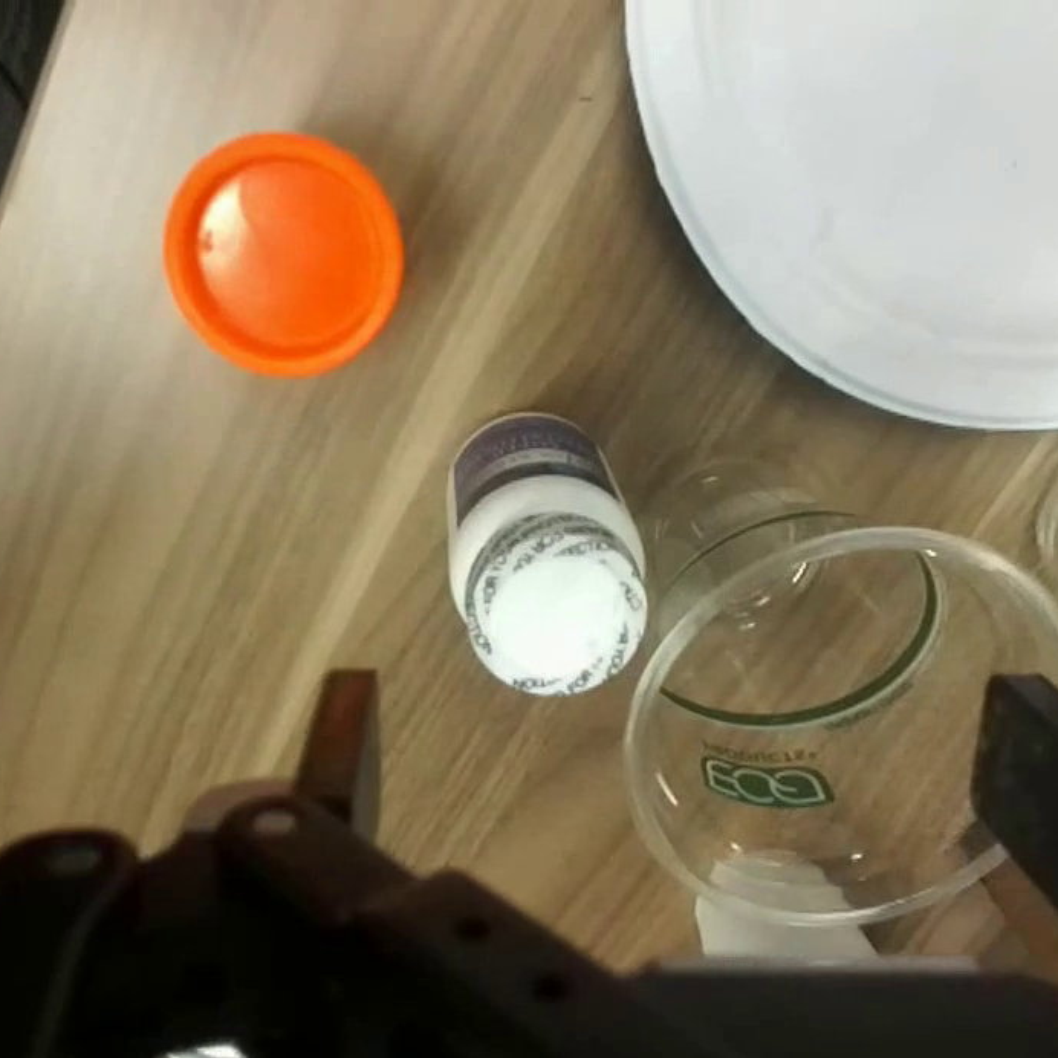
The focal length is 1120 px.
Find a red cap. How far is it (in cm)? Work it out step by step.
Location: (286, 249)
Opposite edges: (284, 133), (284, 373)
Apparent size = 373 - 133 = 240 px
Physical size: about 5.0 cm
Depth = focal length * physical size / apparent size = 1120 * 5.0 / 240 = 23.3 cm
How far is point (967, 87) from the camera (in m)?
0.280
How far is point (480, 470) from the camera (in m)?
0.280
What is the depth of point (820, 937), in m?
0.334
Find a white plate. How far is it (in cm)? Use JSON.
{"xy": [993, 227], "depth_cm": 29.4}
